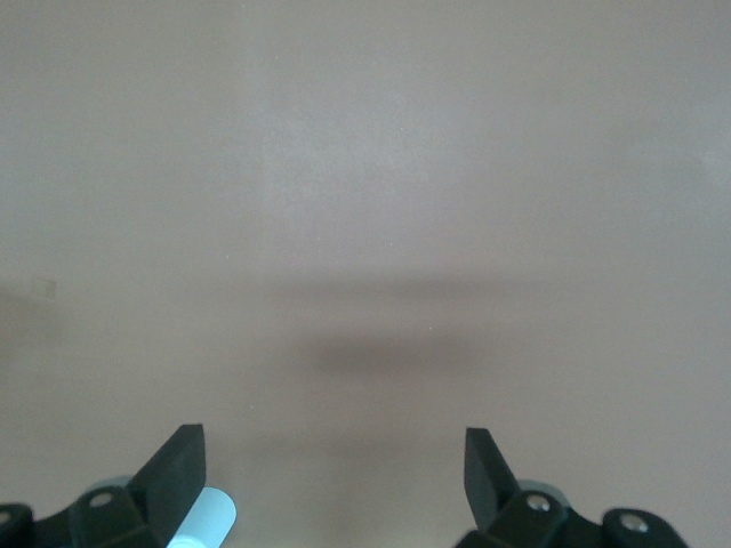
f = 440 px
(1) What distance separates the blue cup at x=206, y=520 from the camera?
Solution: About 55.4 cm.
(2) What distance separates the spot at pixel x=677, y=275 from the camera?
Solution: About 56.1 cm.
(3) camera to the spot at pixel x=404, y=427 distance pls
Solution: About 59.0 cm.
(4) Estimate the distance from the camera to the spot at pixel x=366, y=524.
Solution: About 61.3 cm.
(5) Camera distance of the spot at pixel x=687, y=514?
Solution: About 61.4 cm.
